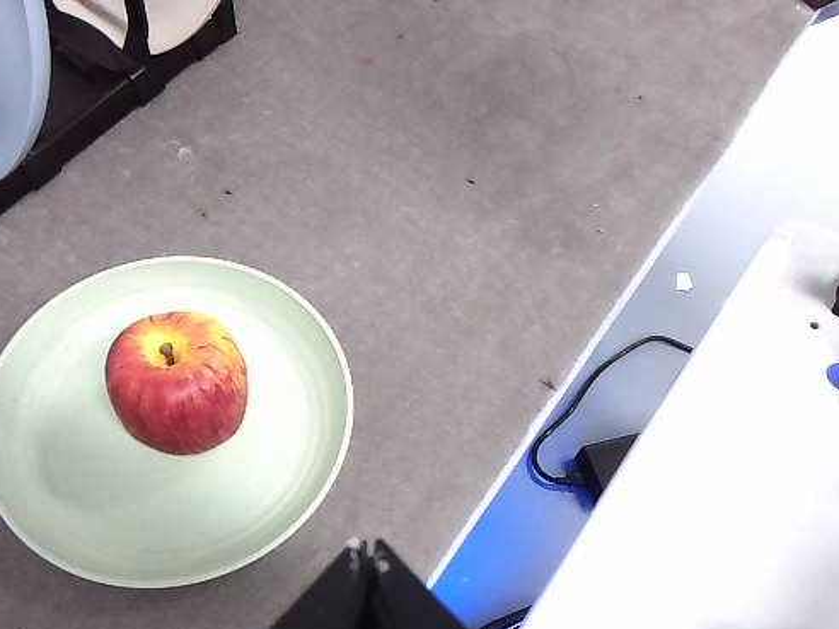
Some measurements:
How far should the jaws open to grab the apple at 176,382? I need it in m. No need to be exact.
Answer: approximately 0.07 meters
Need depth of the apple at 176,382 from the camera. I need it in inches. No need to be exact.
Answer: approximately 16 inches
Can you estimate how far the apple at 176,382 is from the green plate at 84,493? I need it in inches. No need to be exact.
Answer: approximately 4 inches
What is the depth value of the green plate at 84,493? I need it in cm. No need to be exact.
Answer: approximately 43 centimeters
